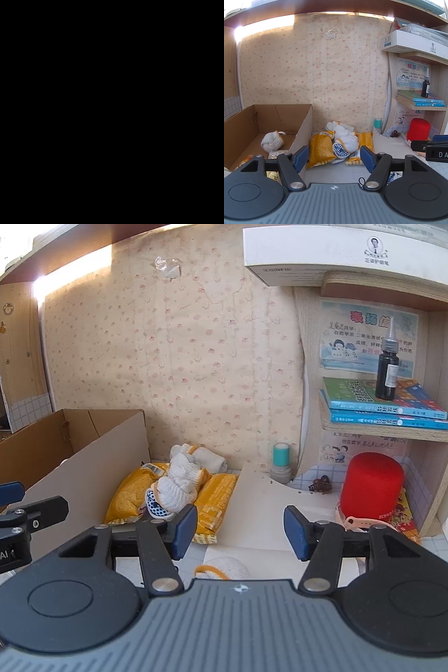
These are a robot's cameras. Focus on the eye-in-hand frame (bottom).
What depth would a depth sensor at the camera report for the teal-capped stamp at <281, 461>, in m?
around 0.393m
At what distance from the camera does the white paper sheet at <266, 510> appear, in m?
around 0.341m
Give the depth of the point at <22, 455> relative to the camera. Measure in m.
around 0.375m
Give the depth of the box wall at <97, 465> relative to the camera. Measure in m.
around 0.315m
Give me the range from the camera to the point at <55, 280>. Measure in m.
around 0.386m
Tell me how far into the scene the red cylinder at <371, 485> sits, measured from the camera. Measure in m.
around 0.251m
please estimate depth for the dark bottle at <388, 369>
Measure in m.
around 0.215m
